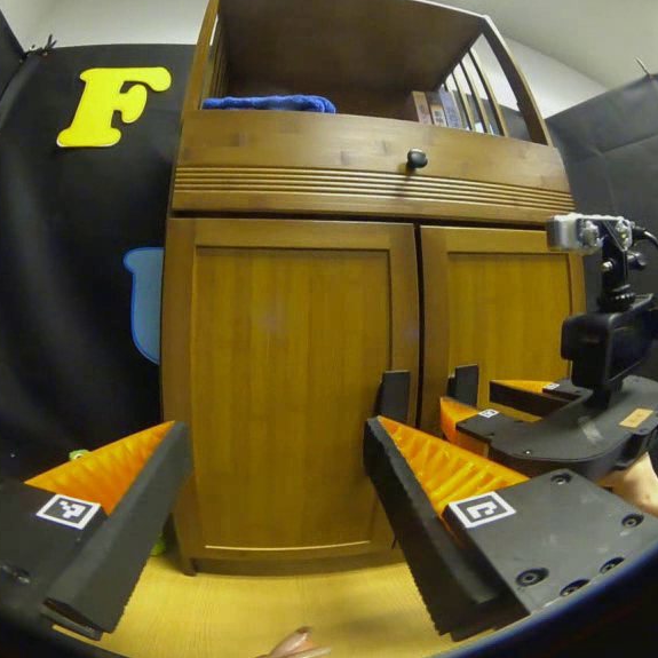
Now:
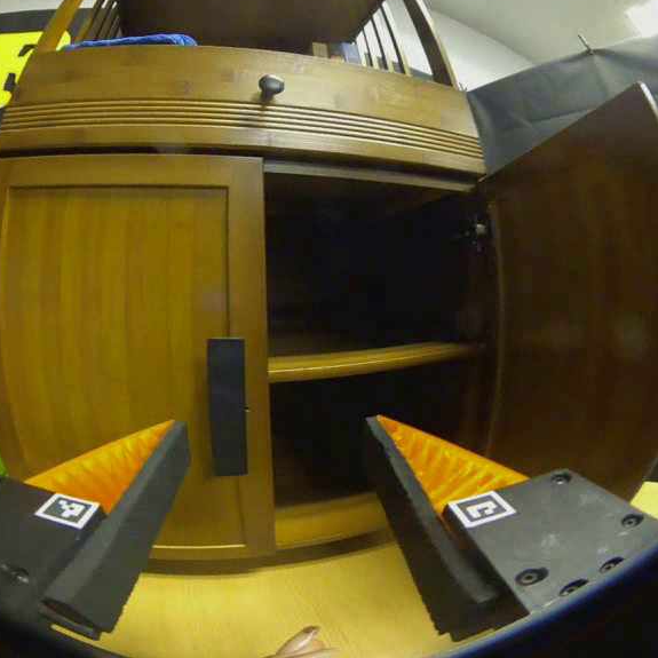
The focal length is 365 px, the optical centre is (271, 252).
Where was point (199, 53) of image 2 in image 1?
[345, 122]
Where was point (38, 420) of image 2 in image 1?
[218, 449]
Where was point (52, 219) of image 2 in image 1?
[240, 275]
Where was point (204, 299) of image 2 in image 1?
[373, 342]
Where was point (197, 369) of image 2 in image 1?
[365, 399]
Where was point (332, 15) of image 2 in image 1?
[425, 59]
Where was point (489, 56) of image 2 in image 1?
[555, 79]
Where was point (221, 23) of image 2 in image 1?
[324, 69]
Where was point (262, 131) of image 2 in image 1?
[411, 199]
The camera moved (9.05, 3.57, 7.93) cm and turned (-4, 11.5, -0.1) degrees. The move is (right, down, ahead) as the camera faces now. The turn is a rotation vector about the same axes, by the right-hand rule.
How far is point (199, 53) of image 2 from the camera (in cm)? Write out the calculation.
In image 1: (345, 122)
Lens distortion: too large to triangulate
Depth ~ 34.2 cm
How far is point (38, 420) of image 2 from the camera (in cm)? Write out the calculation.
In image 1: (218, 449)
Lens distortion: too large to triangulate
Depth ~ 25.9 cm
